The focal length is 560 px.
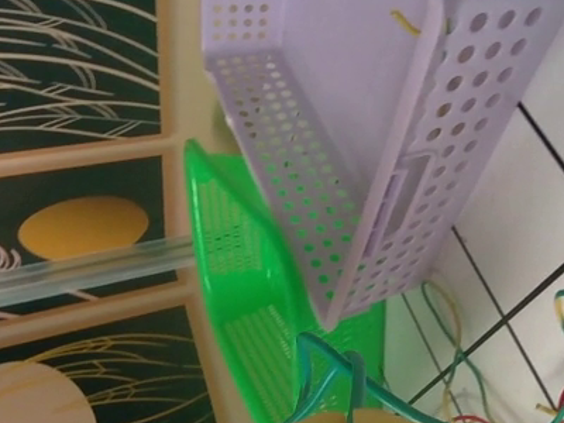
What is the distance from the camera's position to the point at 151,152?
774mm

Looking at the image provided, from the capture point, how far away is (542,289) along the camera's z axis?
0.285 meters

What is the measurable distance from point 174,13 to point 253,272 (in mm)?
343

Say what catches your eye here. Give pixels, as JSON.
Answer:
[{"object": "green cable", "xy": [356, 385]}]

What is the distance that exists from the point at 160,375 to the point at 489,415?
0.617 m

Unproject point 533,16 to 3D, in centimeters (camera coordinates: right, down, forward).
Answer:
(10.7, -8.3, 23.0)

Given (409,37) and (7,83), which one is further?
(7,83)

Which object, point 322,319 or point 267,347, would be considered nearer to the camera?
point 322,319

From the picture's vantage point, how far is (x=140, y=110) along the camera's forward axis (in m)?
0.703

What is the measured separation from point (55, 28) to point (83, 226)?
1.158ft

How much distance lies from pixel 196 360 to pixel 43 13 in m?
0.538

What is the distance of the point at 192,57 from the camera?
25.94 inches

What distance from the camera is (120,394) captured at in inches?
33.07

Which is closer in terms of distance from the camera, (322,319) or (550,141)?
(550,141)

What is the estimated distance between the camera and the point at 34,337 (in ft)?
2.852

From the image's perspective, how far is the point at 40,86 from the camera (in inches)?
24.86

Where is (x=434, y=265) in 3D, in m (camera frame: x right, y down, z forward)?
(0.107, 0.038, 0.380)

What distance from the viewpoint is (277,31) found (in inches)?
22.23
